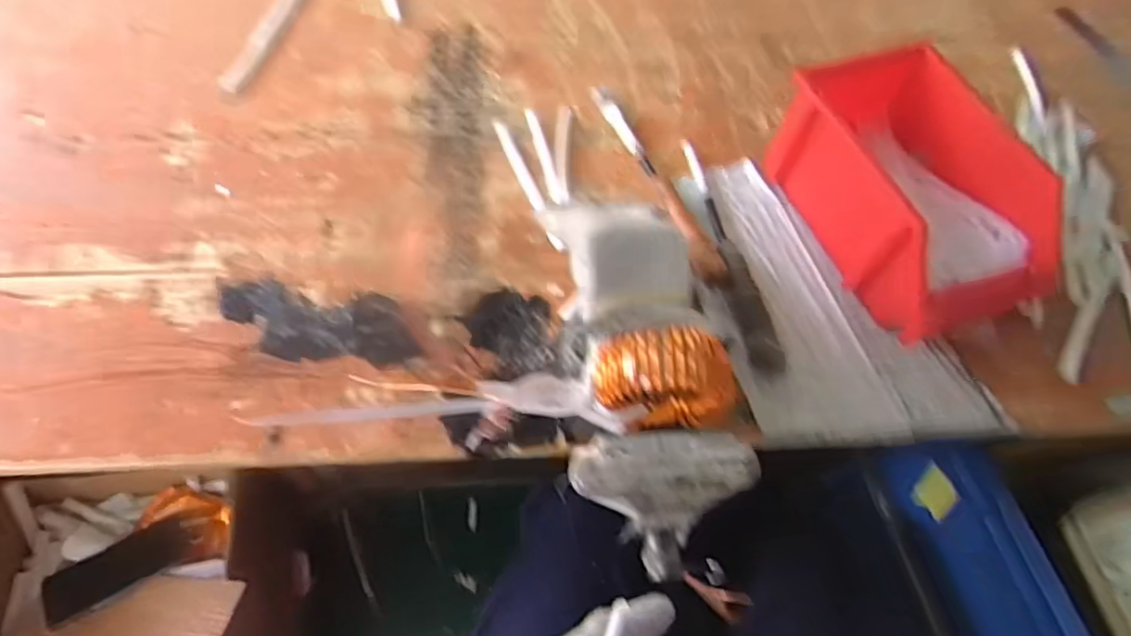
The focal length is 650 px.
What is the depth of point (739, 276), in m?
0.59
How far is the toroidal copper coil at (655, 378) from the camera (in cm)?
36.9
